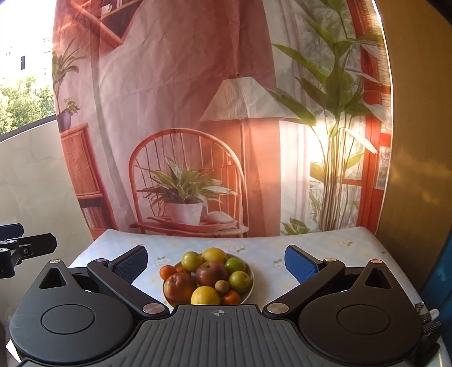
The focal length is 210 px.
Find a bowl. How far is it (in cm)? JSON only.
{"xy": [243, 296], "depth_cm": 37.7}
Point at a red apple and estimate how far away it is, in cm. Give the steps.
Position in the image: (212, 272)
Edges: (197, 281), (225, 266)
Apparent size = sqrt((225 - 197)**2 + (281 - 266)**2) = 32 px
True size ~ 6.4 cm
Depth = focal length * true size / apparent size = 210 * 6.4 / 32 = 42.0 cm
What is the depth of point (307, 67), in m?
0.47
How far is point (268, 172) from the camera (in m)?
0.62
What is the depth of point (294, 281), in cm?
41.1
